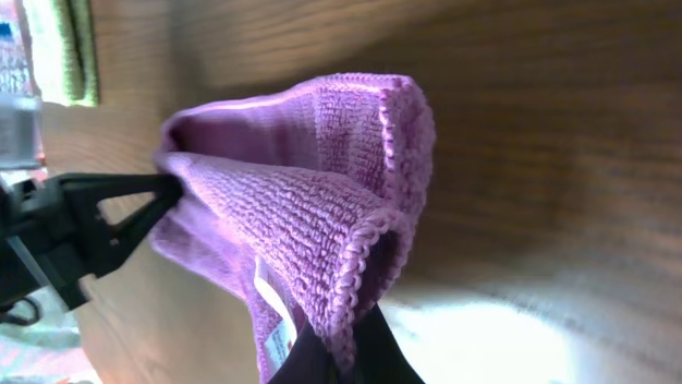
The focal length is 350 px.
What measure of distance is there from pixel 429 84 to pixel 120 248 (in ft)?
0.78

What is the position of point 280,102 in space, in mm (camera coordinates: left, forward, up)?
(31, 182, 46)

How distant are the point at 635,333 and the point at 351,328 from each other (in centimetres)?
9.5

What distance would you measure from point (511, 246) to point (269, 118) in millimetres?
133

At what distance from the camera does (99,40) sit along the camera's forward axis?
1.229 ft

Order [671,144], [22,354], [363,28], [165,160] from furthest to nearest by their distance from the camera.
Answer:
[22,354] > [165,160] > [363,28] > [671,144]

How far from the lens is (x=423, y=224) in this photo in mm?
149

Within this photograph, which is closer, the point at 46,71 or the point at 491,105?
the point at 491,105

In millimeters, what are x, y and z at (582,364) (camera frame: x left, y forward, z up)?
(-81, 118, -58)

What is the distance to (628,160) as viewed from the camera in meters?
0.10

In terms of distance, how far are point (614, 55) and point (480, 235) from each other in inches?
2.73

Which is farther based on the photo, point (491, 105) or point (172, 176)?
point (172, 176)

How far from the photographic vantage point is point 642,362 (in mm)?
107

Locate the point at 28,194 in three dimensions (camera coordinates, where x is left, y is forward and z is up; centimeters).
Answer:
(20.5, 23.0, -0.2)

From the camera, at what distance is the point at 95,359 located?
763 mm

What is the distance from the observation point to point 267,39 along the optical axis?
0.19 metres

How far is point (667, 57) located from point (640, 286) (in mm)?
64

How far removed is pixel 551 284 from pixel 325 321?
0.09 metres

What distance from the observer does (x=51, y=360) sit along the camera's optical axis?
106.5 centimetres

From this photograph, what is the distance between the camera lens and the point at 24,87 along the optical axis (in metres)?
0.88

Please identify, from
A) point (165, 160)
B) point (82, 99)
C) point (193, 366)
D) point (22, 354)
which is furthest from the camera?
point (22, 354)

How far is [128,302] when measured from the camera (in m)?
0.49

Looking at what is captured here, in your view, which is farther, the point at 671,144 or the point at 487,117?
the point at 487,117
